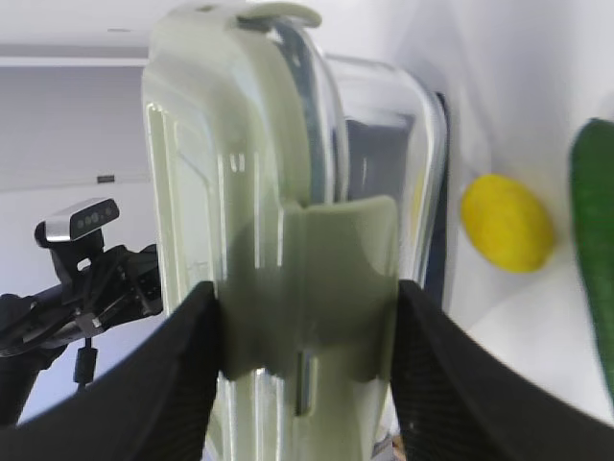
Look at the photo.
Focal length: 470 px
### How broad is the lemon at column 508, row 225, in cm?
Approximately 6.4 cm.

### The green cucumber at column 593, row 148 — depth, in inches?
Somewhere near 9.3 in.

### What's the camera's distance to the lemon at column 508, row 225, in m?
0.281 m.

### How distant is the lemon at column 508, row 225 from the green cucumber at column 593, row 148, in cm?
Best guess: 6.4 cm.

